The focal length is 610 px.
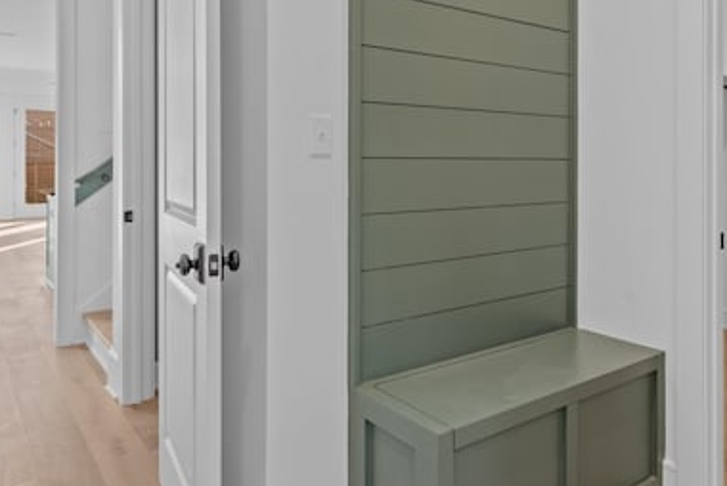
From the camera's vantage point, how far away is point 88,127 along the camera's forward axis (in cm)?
375

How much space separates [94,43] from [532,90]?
2824 mm

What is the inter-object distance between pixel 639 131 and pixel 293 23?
1.24 m

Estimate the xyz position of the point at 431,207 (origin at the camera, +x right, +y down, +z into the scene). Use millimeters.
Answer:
(213, -112, 1871)

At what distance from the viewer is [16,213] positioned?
38.7 feet

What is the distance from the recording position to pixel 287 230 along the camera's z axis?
1.63 metres

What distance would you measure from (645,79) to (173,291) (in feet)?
5.58

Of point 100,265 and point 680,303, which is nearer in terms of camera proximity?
point 680,303

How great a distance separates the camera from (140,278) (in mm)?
2889

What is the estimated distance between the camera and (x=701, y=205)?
6.09ft

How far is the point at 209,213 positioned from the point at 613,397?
1.30m

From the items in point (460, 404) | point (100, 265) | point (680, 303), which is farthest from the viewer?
point (100, 265)

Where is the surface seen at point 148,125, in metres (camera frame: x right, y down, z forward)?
(-0.98, -0.55, 2.83)

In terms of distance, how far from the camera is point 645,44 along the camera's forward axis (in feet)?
6.45

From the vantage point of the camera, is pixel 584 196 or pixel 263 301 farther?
pixel 584 196

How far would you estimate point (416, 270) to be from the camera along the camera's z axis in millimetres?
1856

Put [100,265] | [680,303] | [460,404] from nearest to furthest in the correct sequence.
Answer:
[460,404], [680,303], [100,265]

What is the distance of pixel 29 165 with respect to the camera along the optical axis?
466 inches

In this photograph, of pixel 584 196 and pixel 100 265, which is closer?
pixel 584 196

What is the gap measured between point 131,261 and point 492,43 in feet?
6.16

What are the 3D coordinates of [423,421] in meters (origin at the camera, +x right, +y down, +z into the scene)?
(0.15, 0.43, 1.53)

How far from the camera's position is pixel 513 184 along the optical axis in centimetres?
207

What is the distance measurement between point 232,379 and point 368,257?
21.0 inches
